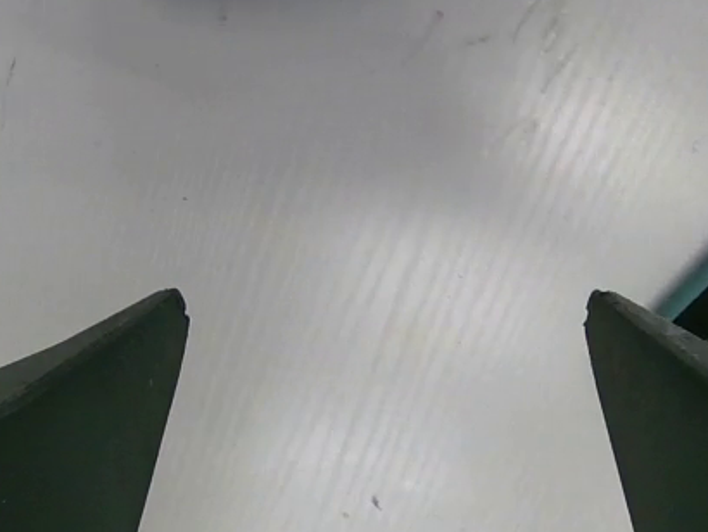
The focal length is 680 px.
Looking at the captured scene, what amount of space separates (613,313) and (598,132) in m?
0.08

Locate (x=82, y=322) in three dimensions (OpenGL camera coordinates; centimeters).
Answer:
(-8.9, -1.8, -22.9)

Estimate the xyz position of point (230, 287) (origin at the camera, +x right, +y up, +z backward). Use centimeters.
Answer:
(-3.9, -0.7, -22.1)

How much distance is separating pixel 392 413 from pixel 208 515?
87 mm

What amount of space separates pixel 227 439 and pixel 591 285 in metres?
0.14

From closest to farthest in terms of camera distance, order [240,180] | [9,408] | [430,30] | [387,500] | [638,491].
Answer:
1. [9,408]
2. [638,491]
3. [430,30]
4. [240,180]
5. [387,500]

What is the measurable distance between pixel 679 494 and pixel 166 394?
0.10 meters

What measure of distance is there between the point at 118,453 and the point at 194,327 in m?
0.11

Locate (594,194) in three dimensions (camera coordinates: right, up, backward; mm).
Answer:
(73, 22, -199)

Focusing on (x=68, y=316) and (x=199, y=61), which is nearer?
(x=199, y=61)

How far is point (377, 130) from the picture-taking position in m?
0.19

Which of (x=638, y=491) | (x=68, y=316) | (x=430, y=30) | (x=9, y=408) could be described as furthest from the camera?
(x=68, y=316)

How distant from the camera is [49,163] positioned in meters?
0.20

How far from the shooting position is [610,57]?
7.11 inches

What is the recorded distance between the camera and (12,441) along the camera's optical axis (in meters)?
0.09

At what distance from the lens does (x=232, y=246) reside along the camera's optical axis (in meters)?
0.21

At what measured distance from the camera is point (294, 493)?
0.858 ft

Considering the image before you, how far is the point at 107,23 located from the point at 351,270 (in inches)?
3.91

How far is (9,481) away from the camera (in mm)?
86

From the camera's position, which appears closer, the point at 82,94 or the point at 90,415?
the point at 90,415

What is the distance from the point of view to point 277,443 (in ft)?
0.82

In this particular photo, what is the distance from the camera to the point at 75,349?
11.0cm

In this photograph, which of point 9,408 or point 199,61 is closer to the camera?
point 9,408
